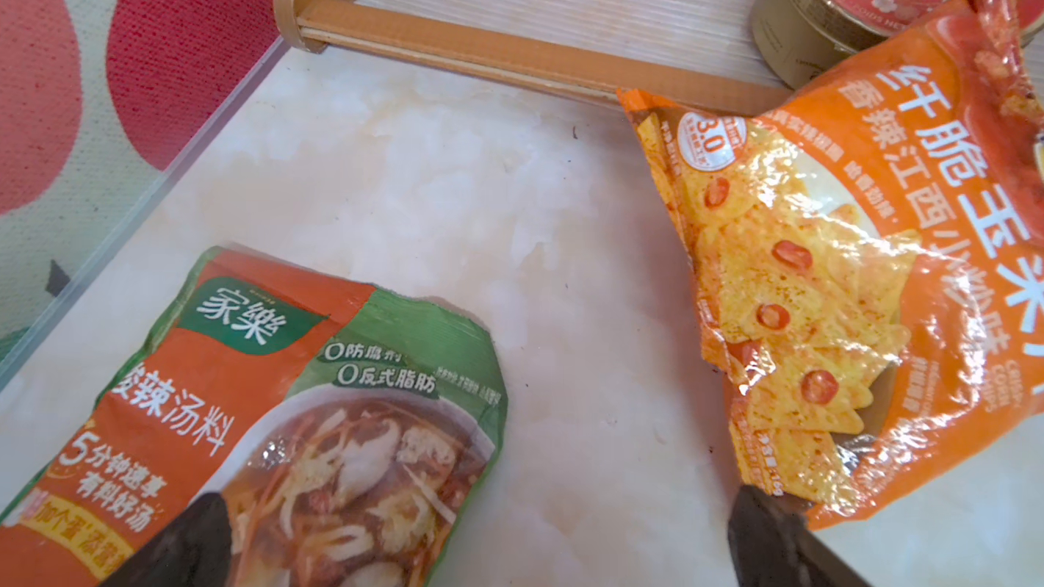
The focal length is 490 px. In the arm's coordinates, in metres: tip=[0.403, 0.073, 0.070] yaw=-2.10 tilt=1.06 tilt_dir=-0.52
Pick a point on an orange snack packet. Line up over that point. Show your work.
Orange snack packet: at (915, 311)
Spot straight below the gripper: (479, 536)
Error right in the picture ≈ 0.115 m
Error up in the picture ≈ 0.043 m
Picture right, in the arm's axes = (cos(yaw), sin(yaw)) = (cos(-2.10), sin(-2.10)) = (-0.505, -0.863)
Picture up, in the arm's axes = (-sin(yaw), cos(yaw)) = (0.863, -0.505)
Move = error right × picture right + error up × picture up = 0.115 × (-0.505, -0.863) + 0.043 × (0.863, -0.505) = (-0.021, -0.121) m
Goal = tip + move = (0.403, 0.073) + (-0.021, -0.121) = (0.382, -0.048) m
Length of the move = √((-0.021)² + (-0.121)²) = 0.123 m
Lined up before moving (within 0.02 m)? 0.123 ≥ 0.02, so no
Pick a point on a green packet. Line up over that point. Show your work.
Green packet: at (307, 394)
Spot straight below the gripper: (479, 536)
Error right in the picture ≈ -0.052 m
Error up in the picture ≈ 0.035 m
Picture right, in the arm's axes = (cos(yaw), sin(yaw)) = (cos(-2.10), sin(-2.10)) = (-0.505, -0.863)
Picture up, in the arm's axes = (-sin(yaw), cos(yaw)) = (0.863, -0.505)
Move = error right × picture right + error up × picture up = -0.052 × (-0.505, -0.863) + 0.035 × (0.863, -0.505) = (0.056, 0.027) m
Goal = tip + move = (0.403, 0.073) + (0.056, 0.027) = (0.459, 0.100) m
Length of the move = √(0.056² + 0.027²) = 0.062 m
Lined up before moving (within 0.02 m)? 0.062 ≥ 0.02, so no
